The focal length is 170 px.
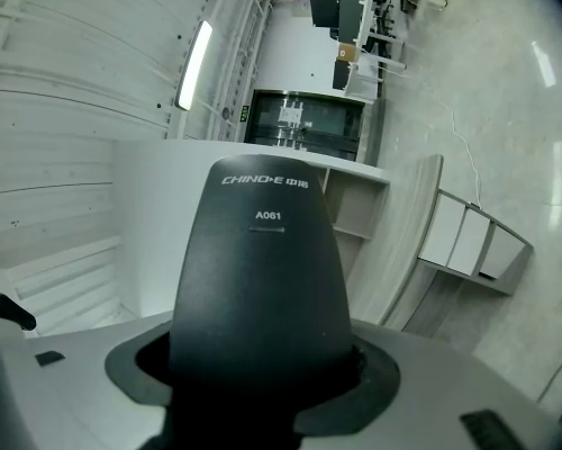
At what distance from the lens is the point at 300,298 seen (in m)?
0.069

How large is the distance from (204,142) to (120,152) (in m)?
0.977

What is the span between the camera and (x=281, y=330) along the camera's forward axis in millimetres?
61

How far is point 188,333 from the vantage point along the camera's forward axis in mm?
55

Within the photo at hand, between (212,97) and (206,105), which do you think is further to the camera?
(212,97)

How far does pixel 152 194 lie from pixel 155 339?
4.632ft

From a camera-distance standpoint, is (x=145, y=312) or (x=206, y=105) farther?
(x=206, y=105)

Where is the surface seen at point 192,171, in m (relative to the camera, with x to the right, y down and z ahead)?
(-0.563, -0.354, 0.979)

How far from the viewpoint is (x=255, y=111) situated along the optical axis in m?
3.265

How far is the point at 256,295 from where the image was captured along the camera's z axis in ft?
0.218

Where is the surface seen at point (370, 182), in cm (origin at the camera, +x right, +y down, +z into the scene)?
(45.6, -21.1, 82.2)

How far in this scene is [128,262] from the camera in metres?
1.288

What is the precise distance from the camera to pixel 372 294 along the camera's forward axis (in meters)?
0.583

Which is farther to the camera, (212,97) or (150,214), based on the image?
(212,97)

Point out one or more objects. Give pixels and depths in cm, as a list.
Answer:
- telephone [261,273]: 7.1 cm

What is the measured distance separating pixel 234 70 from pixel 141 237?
325.5 centimetres

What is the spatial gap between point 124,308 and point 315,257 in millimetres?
2691

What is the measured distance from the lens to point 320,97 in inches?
118.56
